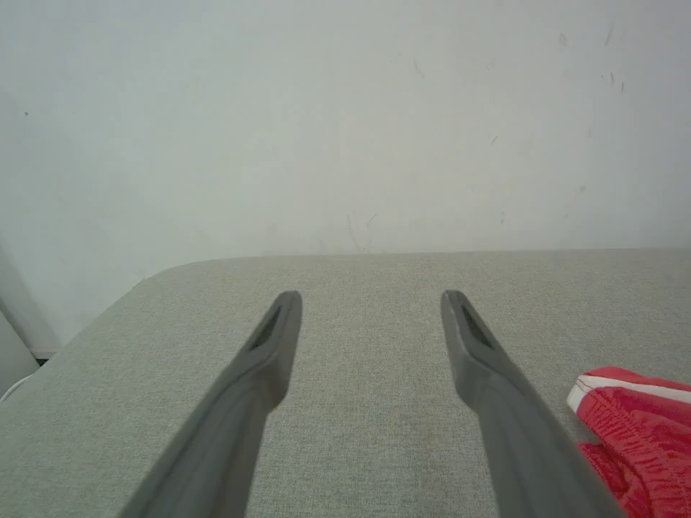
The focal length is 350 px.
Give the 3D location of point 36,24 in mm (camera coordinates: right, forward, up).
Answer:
(-472, 575, 359)

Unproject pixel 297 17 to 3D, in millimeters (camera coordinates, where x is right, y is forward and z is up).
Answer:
(-67, 515, 339)

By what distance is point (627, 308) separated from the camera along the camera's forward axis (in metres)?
0.30

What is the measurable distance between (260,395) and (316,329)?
25.9cm

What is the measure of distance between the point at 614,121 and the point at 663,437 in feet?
1.72

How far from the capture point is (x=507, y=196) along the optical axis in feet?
1.90

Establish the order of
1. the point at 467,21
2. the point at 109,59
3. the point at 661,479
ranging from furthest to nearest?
the point at 109,59, the point at 467,21, the point at 661,479

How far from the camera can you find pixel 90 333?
41.4 cm

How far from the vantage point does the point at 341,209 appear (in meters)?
0.64

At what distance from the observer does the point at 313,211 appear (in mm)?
651

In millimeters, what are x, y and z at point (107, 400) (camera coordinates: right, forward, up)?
(-193, 299, -115)

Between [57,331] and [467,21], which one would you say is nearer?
[467,21]

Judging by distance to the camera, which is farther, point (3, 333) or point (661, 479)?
point (3, 333)

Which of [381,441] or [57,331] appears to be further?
[57,331]

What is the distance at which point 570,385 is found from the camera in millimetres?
230

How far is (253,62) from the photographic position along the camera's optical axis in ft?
1.81

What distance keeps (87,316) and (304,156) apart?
0.66m

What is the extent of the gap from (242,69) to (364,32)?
0.19 meters

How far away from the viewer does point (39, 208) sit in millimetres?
736

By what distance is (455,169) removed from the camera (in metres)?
0.57

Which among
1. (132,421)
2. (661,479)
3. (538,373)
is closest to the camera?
(661,479)

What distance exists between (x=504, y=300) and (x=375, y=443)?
195 millimetres

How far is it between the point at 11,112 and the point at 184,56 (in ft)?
1.13
